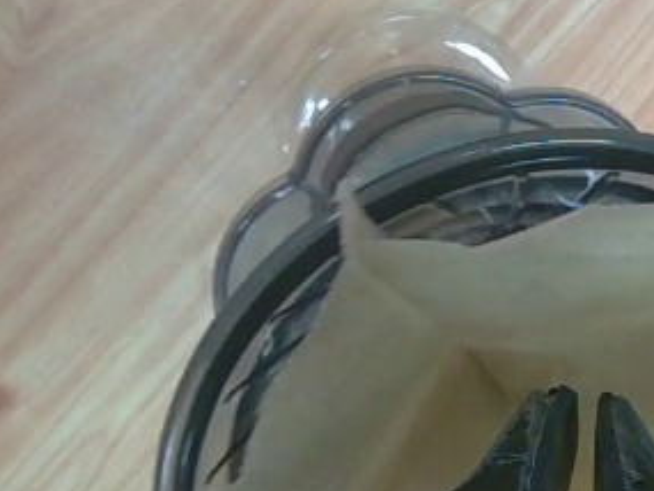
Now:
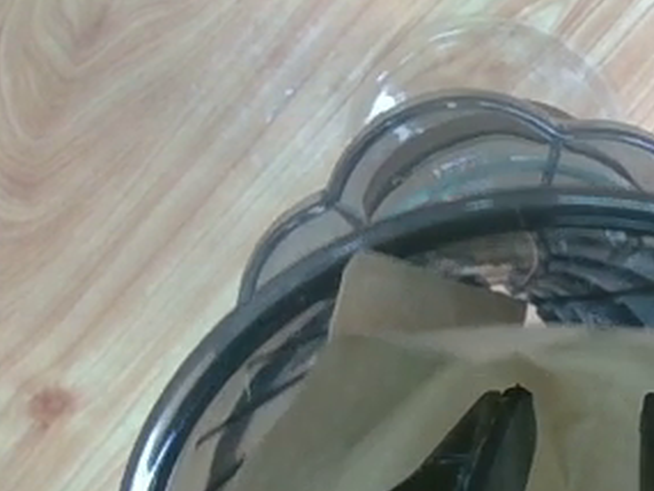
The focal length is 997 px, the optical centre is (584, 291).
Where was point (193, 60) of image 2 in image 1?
[147, 50]
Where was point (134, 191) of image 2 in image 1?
[82, 181]
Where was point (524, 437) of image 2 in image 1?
moved
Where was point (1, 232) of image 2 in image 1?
out of view
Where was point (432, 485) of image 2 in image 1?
on the gripper
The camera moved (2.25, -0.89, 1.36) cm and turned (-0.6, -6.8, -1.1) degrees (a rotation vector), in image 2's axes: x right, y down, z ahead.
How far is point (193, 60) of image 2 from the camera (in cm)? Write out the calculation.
In image 1: (147, 50)
Lens distortion: small
With the camera's turn undone = (147, 50) rotated by (0.6, 6.8, 1.1) degrees = (285, 43)
Parallax in x = 285 − 193 = 92 px
Pixels from centre = 285 − 584 = -299 px
Depth = (focal length × move right − pixels from centre × move ahead) / parallax = (997 × 2.25 − (-299) × 1.36) / 92 = (2243.25 − (-406.64)) / 92 = 2649.89 / 92 = 28.8 cm
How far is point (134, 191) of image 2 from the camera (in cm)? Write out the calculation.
In image 1: (82, 181)
Lens distortion: small
With the camera's turn undone = (82, 181) rotated by (0.6, 6.8, 1.1) degrees = (224, 168)
Parallax in x = 224 − 134 = 90 px
Pixels from centre = 224 − 584 = -360 px
Depth = (focal length × move right − pixels from centre × move ahead) / parallax = (997 × 2.25 − (-360) × 1.36) / 90 = (2243.25 − (-489.6)) / 90 = 2732.85 / 90 = 30.4 cm
